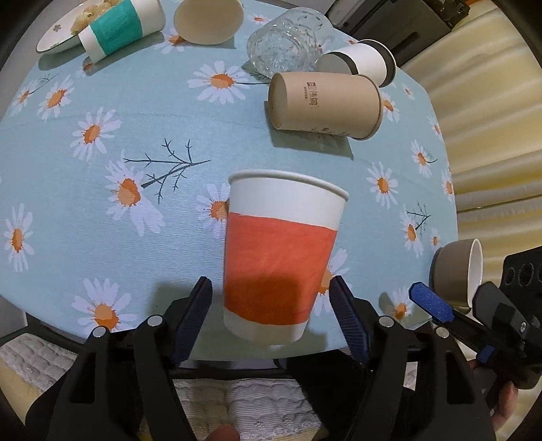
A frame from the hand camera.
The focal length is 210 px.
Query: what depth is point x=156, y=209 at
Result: 5.4 inches.
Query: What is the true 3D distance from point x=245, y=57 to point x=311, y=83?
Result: 4.3 inches.
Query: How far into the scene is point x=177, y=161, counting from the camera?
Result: 5.8 inches.
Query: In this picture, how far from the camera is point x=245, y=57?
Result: 6.9 inches.
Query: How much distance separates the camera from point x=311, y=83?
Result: 5.1 inches.
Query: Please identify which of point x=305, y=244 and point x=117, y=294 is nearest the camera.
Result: Point x=305, y=244.
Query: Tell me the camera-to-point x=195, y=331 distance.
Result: 3.2 inches.
